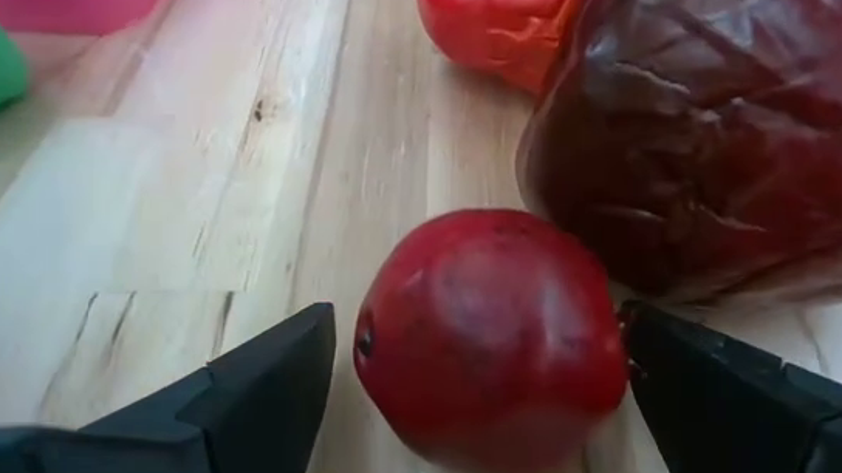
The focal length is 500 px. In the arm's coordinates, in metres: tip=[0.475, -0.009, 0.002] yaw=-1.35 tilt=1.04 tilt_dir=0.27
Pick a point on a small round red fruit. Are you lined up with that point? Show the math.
Small round red fruit: at (491, 331)
Going straight down, the gripper lands at: (484, 322)
Error right in the picture ~ 0.000 m
Error up in the picture ~ -0.018 m
Picture right, in the arm's axes = (cos(yaw), sin(yaw)) = (cos(-1.35), sin(-1.35)) = (0.219, -0.976)
Picture up, in the arm's axes = (-sin(yaw), cos(yaw)) = (0.976, 0.219)
Move = error right * picture right + error up * picture up = 0.000 * (0.219, -0.976) + (-0.018) * (0.976, 0.219) = (-0.018, -0.004) m
Target = tip + move = (0.475, -0.009) + (-0.018, -0.004) = (0.457, -0.013) m
Length of the move = sqrt((-0.018)**2 + (-0.004)**2) = 0.018 m
Lined up (within 0.02 m)? 0.018 < 0.02, so yes
